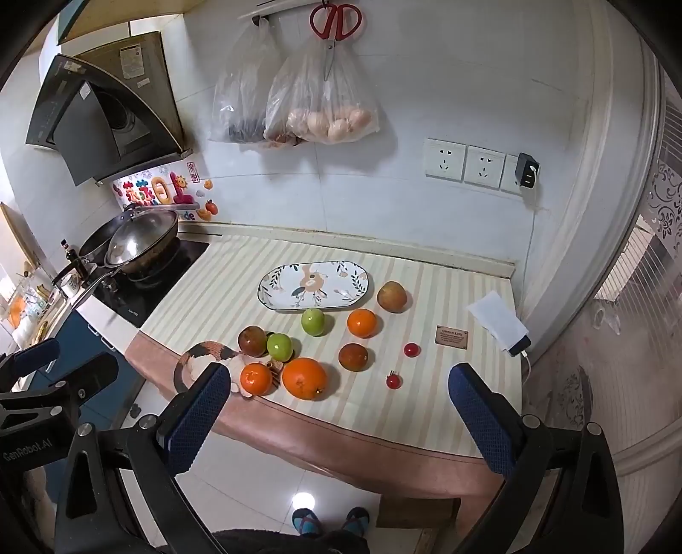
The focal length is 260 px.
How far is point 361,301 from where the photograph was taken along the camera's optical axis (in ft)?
2.053

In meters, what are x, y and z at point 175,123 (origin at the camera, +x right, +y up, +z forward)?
(-0.498, 0.503, 0.567)

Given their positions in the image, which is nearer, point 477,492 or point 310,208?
point 477,492

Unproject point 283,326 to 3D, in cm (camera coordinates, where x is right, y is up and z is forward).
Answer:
(-12.9, -8.4, 59.6)

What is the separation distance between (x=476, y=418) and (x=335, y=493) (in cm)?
116.3

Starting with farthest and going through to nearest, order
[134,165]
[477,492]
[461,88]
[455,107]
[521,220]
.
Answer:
[134,165], [521,220], [455,107], [461,88], [477,492]

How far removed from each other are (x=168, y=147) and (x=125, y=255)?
1.164ft

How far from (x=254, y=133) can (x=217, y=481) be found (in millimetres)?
1393

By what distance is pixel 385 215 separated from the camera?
0.657 meters

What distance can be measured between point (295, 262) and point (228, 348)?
0.312 meters

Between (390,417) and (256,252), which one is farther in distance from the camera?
(256,252)

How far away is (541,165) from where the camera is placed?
0.401m

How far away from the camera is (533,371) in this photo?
61.1 cm

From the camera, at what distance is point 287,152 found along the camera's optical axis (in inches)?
23.79

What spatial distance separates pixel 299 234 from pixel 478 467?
2.475 ft

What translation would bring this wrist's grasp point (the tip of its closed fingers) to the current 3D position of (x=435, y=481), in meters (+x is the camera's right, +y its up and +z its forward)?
(0.160, -0.286, 0.207)

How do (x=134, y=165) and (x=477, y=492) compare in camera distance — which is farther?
(x=134, y=165)

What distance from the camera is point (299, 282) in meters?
0.681

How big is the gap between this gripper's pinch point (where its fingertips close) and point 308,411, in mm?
379

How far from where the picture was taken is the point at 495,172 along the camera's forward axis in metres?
0.463

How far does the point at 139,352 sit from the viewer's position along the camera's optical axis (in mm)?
561

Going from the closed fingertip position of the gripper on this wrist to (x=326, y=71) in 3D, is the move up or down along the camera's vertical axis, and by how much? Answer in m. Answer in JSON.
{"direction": "up", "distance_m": 0.449}

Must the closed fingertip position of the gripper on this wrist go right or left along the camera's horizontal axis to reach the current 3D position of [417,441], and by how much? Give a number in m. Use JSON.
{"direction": "right", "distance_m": 0.134}

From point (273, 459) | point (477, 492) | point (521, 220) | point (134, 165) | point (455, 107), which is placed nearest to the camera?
point (477, 492)

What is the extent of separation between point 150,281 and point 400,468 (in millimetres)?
886

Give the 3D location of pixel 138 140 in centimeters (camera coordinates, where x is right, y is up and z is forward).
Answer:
(-65.7, 48.8, 57.0)

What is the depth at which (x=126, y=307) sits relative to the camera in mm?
682
